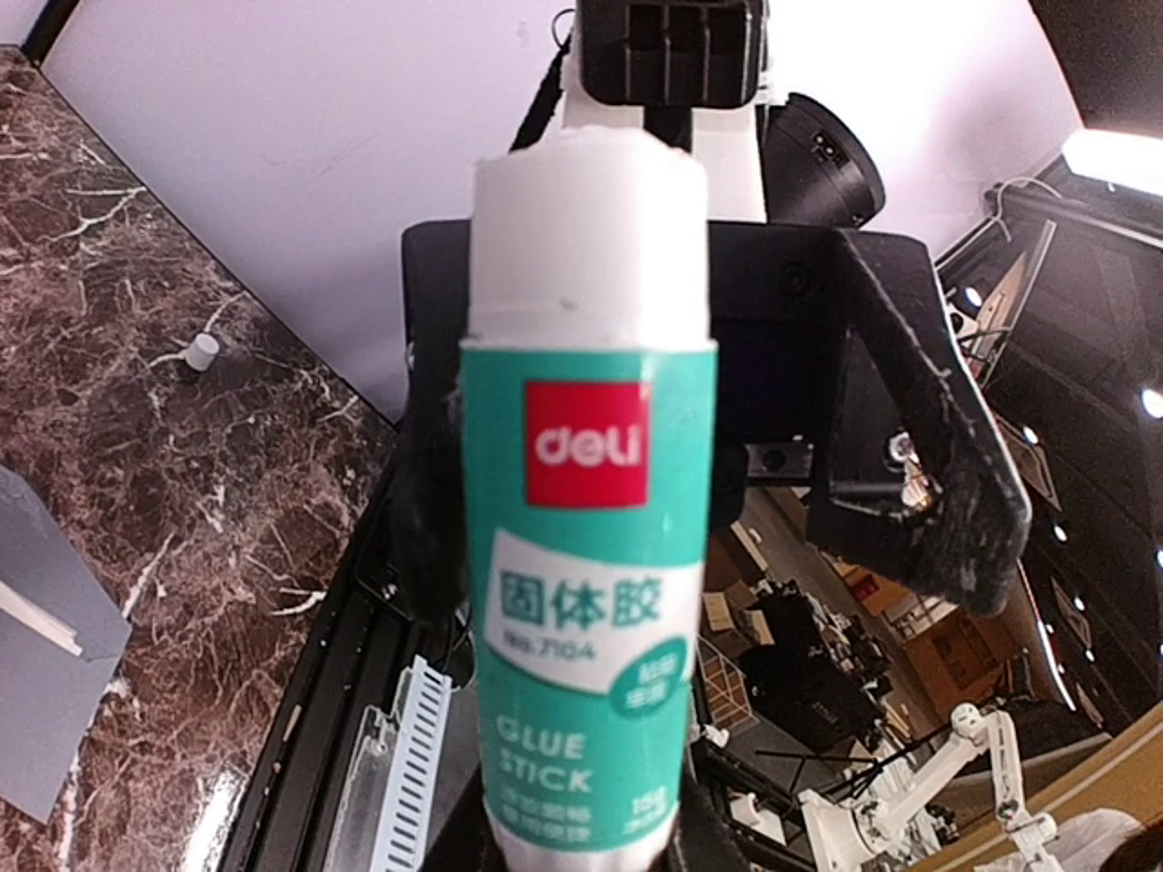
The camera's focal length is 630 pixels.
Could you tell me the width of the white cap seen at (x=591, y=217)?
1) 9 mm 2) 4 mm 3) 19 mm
3
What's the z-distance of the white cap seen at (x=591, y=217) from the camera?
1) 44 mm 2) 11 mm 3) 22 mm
1
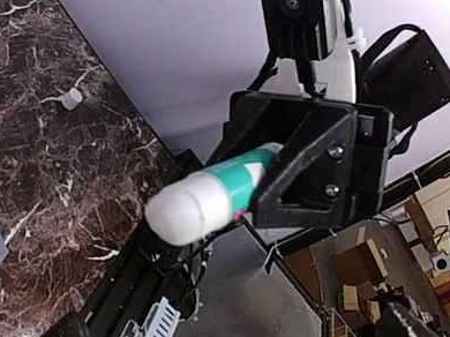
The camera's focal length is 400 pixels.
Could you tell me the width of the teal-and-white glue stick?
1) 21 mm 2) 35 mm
1
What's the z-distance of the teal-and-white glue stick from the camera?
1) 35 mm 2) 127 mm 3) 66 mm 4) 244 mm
2
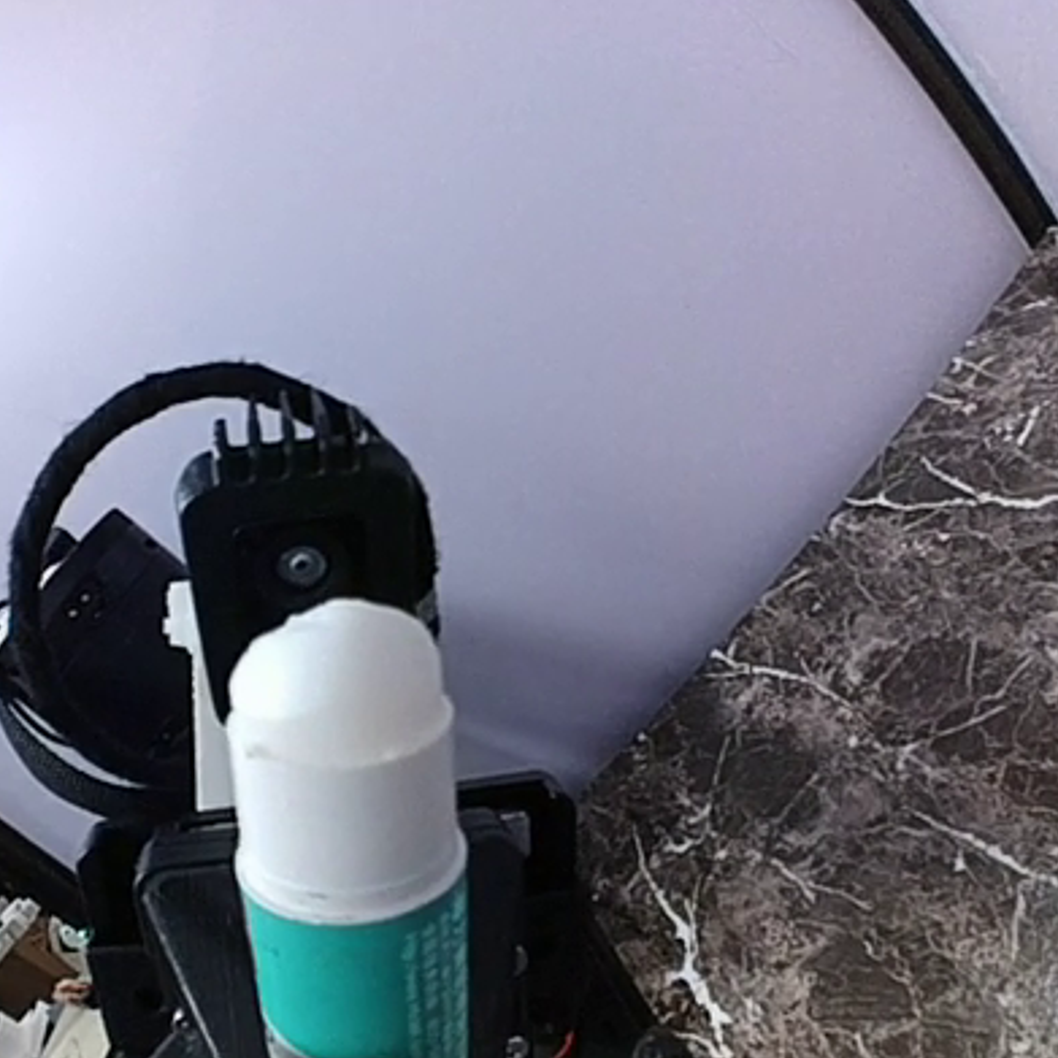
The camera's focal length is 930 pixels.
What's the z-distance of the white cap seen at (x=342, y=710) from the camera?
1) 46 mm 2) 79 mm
2
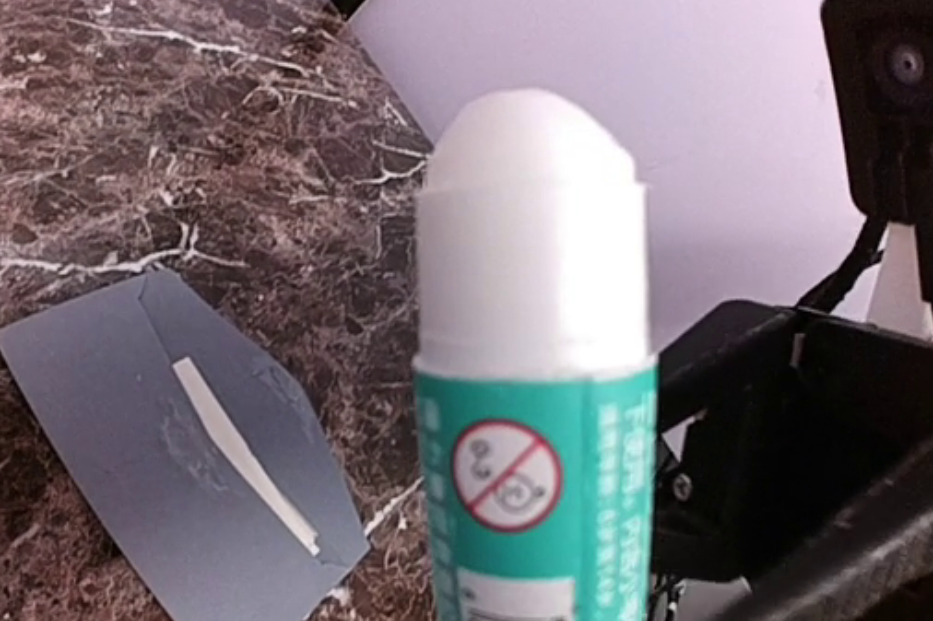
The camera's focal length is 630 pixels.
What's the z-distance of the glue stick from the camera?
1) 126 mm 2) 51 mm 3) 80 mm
2
